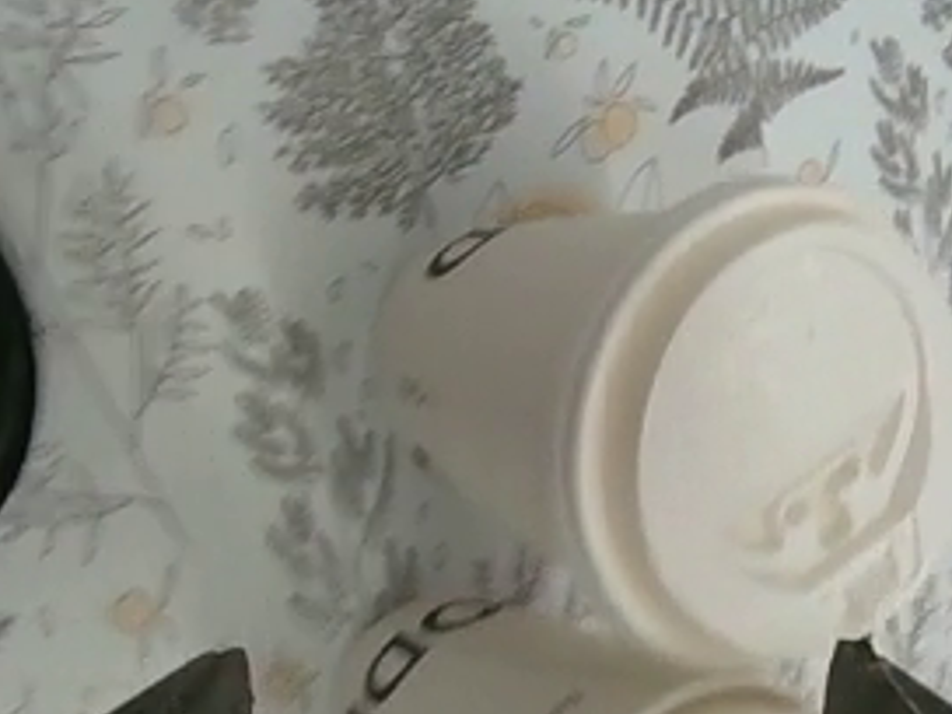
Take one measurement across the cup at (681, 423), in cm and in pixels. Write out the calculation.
Physical span ~ 7.9 cm
Edge pixels: (642, 213), (726, 664)
Span in pixels = sqrt((726 - 642)**2 + (664 - 213)**2) = 459 px
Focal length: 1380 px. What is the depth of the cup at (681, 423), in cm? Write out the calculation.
Distance from the camera = focal length * physical span / span in pixels = 1380 * 7.9 / 459 = 23.8 cm
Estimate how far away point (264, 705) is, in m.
0.33
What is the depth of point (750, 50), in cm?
36.4
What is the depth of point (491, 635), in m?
0.31
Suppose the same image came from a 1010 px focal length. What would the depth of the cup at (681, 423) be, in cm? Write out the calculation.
Distance from the camera = focal length * physical span / span in pixels = 1010 * 7.9 / 459 = 17.4 cm
